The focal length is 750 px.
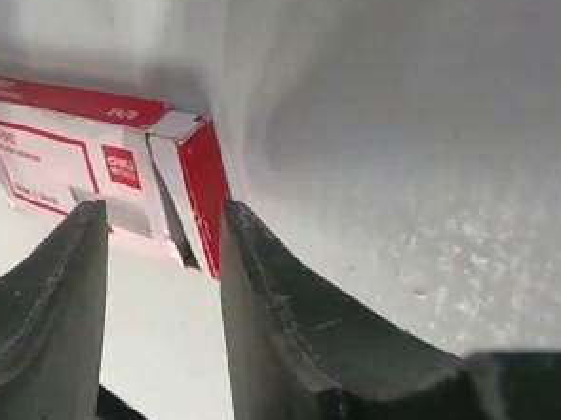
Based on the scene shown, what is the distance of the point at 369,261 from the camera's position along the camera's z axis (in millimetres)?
158

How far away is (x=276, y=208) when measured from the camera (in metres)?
0.163

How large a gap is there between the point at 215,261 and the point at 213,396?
3.11 inches

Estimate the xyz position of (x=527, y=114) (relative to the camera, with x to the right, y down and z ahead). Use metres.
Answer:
(0.037, -0.015, 0.117)

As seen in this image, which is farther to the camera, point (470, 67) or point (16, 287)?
point (470, 67)

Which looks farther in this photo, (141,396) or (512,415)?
(141,396)

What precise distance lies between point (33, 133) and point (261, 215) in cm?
5.8

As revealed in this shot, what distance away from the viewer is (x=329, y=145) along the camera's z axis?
5.64 inches

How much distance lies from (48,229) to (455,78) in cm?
15.1

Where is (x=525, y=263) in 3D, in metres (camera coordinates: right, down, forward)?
(0.041, 0.009, 0.136)

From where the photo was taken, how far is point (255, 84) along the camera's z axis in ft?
0.473

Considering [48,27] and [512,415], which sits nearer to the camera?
[512,415]

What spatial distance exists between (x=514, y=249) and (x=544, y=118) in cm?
2.8

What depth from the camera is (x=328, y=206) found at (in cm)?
15.4

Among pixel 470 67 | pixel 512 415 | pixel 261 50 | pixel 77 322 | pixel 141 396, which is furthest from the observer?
pixel 141 396

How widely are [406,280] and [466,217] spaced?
0.024 metres

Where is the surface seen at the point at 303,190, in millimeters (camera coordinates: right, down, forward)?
(4, -4, 155)

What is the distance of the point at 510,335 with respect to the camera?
0.149 metres

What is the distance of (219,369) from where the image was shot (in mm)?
222

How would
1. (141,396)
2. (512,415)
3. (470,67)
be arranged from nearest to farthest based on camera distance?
(512,415), (470,67), (141,396)

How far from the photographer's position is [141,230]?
0.557ft

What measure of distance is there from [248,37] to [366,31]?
0.025 meters

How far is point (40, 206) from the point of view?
19.3cm
